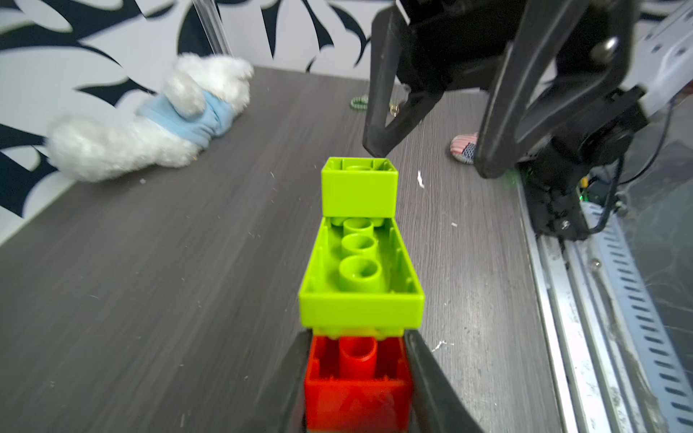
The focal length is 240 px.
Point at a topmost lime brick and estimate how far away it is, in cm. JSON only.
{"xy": [359, 181], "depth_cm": 9.5}
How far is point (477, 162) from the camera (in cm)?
9.4
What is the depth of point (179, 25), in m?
0.568
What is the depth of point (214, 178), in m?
0.407
